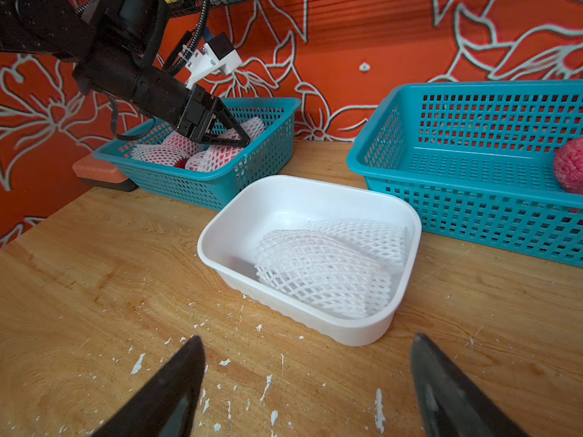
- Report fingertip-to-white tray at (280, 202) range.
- around 12.9 in
